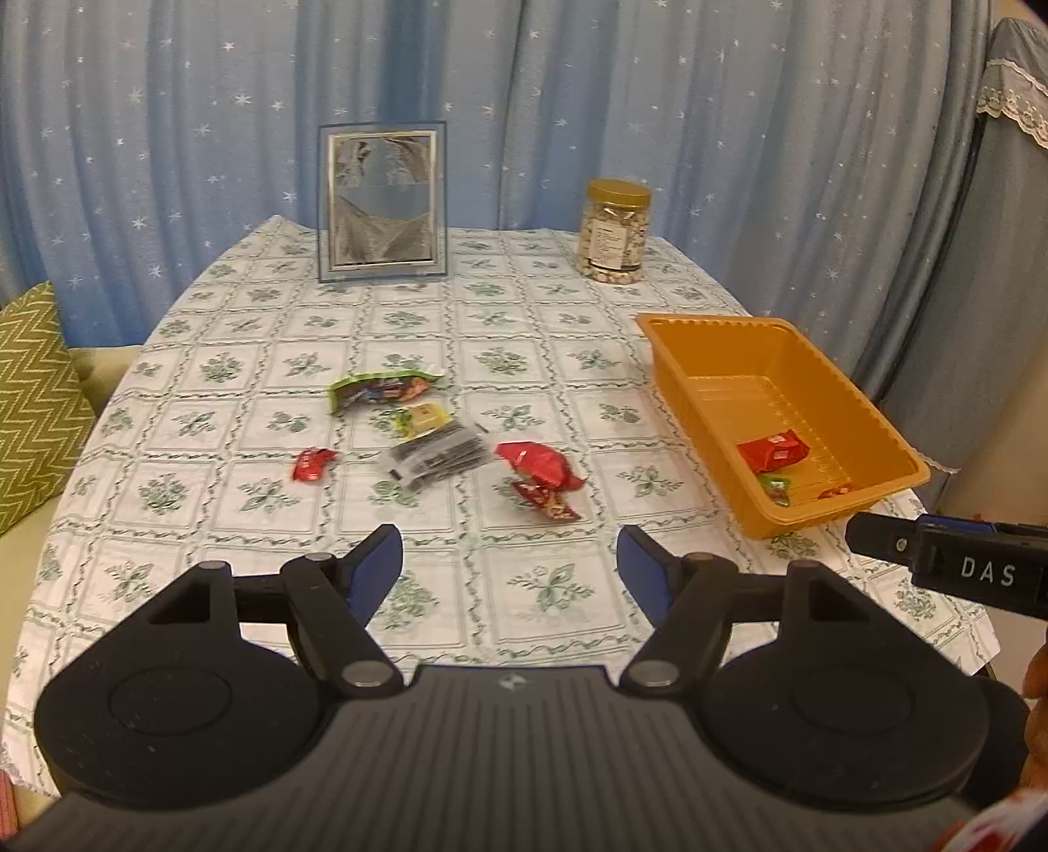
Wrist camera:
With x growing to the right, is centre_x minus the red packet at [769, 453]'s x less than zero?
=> yes
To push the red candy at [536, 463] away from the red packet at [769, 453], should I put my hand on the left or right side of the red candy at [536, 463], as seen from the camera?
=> right
